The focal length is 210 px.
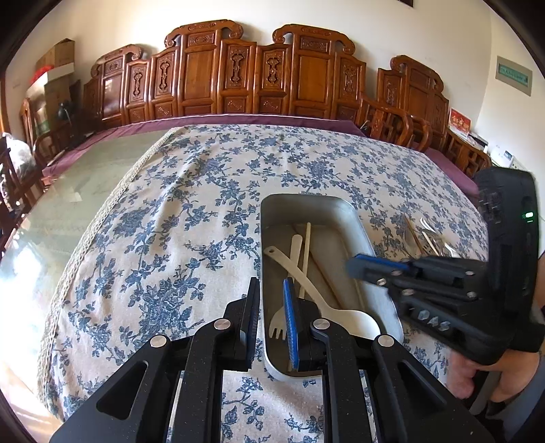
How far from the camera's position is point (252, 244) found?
27.3cm

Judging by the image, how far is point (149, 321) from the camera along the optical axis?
0.609 feet

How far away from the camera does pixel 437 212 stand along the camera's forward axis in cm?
37.5

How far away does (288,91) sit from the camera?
1067mm

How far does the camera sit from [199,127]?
592 millimetres

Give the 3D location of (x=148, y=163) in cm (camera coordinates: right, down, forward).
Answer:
(-29.6, -16.3, 41.8)

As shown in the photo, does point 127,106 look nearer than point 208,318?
No

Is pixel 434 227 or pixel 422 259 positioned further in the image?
pixel 434 227

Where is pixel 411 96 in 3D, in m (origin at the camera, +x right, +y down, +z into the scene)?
(0.996, -0.972, 1.014)

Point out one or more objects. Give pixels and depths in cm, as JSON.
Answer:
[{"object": "metal tray", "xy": [272, 211], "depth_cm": 27.5}, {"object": "floral tablecloth", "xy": [190, 211], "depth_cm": 31.0}, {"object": "white spoon", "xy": [341, 315], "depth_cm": 19.8}]

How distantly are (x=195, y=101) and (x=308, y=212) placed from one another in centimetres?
124.1

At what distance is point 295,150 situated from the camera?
0.494 m

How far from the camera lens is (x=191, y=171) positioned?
38.7 cm

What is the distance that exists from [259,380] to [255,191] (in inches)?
11.25

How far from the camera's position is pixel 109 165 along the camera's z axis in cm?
42.5

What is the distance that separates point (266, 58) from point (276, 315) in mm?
1358

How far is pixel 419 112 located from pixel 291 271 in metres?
1.641

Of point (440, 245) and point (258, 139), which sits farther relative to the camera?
point (258, 139)
